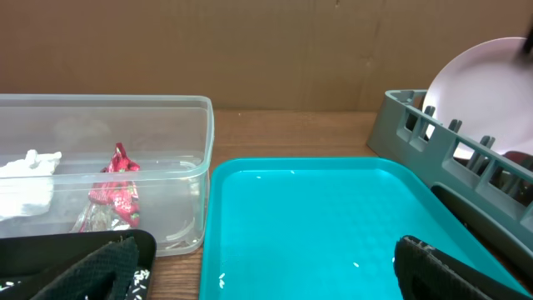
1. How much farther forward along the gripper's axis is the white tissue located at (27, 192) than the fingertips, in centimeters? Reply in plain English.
The axial distance from the jaws to the white tissue located at (27, 192) is 10.5 cm.
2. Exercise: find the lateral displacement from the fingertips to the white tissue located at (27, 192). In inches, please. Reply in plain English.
With respect to the gripper tips, the lateral displacement of the white tissue located at (27, 192) is 7.5 in to the left.
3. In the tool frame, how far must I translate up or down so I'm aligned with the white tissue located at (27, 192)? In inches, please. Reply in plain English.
The up/down offset of the white tissue located at (27, 192) from the tool axis, in gripper coordinates, is 2.0 in down.
